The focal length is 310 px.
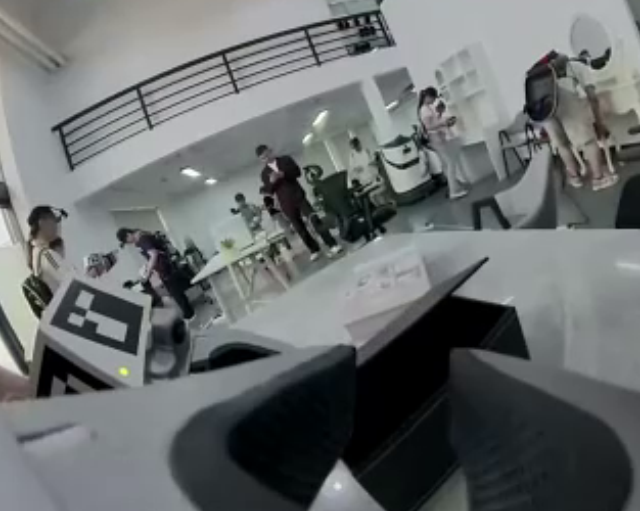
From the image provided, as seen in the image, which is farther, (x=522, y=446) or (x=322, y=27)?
(x=322, y=27)

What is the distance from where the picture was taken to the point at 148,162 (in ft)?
15.513

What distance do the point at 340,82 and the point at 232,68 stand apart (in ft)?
6.151

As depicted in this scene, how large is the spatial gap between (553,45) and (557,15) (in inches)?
14.18

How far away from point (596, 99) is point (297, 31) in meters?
4.858

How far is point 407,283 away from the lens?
56.4 cm

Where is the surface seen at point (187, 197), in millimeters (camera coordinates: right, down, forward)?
(-2938, -1182, 6731)

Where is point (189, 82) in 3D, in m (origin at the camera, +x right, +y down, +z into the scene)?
(-2.297, -2.707, 4.618)

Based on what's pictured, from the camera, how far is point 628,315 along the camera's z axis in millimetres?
252

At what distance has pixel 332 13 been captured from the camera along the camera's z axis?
5.141 meters

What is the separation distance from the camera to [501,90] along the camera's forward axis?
10.580 ft

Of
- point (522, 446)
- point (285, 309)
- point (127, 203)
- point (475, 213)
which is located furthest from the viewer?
point (127, 203)

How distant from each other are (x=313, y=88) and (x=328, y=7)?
1747mm

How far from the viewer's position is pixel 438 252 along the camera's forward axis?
0.725 meters

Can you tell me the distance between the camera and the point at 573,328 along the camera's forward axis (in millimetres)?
299

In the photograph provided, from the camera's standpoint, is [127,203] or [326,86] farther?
[127,203]

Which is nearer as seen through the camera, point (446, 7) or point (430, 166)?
point (446, 7)

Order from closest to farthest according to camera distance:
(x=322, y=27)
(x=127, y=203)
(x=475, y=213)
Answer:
(x=475, y=213)
(x=322, y=27)
(x=127, y=203)

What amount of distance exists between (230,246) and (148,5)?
16.749 feet

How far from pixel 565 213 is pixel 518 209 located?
1345 millimetres

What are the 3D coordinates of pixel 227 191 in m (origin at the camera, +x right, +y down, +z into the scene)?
(-2.057, -1.360, 6.828)

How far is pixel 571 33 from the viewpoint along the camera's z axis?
6.441 ft

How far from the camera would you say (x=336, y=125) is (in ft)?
20.574
